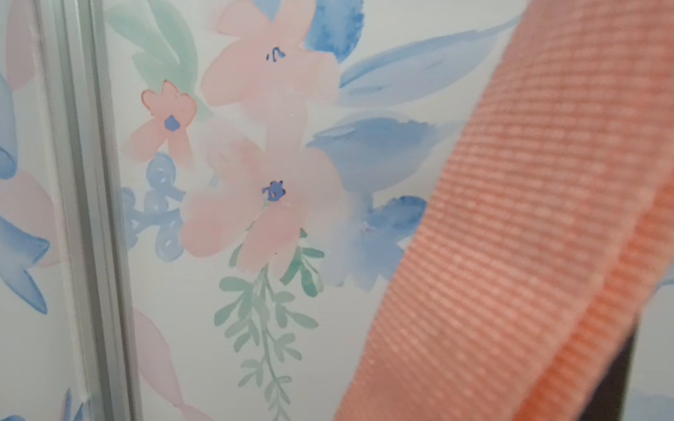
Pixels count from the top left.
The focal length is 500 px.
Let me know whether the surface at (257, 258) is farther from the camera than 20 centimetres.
Yes
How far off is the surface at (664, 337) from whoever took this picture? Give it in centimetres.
36.7
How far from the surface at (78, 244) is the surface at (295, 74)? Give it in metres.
0.188
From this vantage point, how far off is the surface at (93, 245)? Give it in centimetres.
34.2
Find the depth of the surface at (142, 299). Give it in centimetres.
37.5
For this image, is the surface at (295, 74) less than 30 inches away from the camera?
Yes
